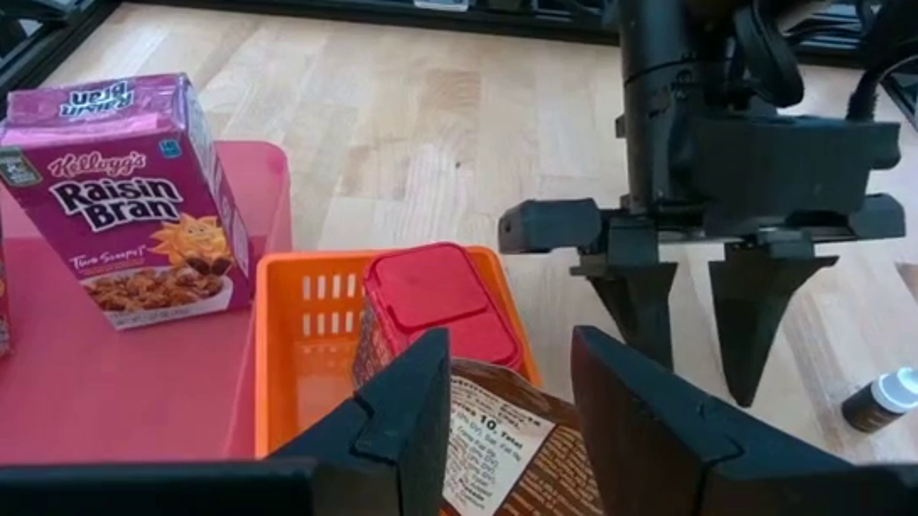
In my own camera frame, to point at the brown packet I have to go down.
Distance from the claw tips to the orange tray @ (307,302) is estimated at 181 mm.
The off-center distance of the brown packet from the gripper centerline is 11 mm to the right.
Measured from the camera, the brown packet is 177 mm away.
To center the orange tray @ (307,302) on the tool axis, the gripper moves 84 mm to the left and 61 mm down.
